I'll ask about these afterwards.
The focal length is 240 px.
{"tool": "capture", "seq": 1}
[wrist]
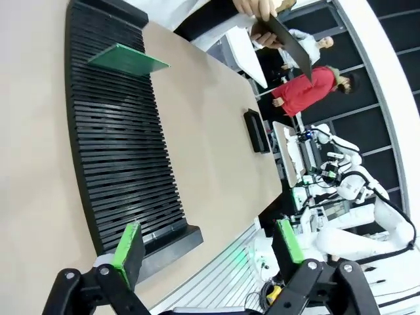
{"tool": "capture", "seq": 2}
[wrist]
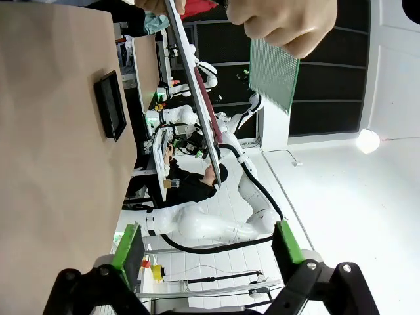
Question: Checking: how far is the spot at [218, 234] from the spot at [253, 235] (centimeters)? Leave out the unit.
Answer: 14.8

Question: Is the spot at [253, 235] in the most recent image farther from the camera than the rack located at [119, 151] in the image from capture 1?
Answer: Yes

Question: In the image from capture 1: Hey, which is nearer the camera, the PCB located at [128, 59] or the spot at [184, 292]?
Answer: PCB located at [128, 59]

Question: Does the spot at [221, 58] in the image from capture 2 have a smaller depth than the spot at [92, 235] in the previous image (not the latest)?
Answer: No

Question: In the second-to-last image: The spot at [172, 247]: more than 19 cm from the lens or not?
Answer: Yes

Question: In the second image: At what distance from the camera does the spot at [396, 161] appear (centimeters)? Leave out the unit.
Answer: 418.5

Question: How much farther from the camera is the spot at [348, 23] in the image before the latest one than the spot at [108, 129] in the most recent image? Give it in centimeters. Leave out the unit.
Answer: 295.1

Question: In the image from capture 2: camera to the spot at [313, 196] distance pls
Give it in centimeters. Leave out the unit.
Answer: 384.8

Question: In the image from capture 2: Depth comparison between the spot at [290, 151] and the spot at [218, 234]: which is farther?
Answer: spot at [290, 151]

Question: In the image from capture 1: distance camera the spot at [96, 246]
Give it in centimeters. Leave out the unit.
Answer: 26.0

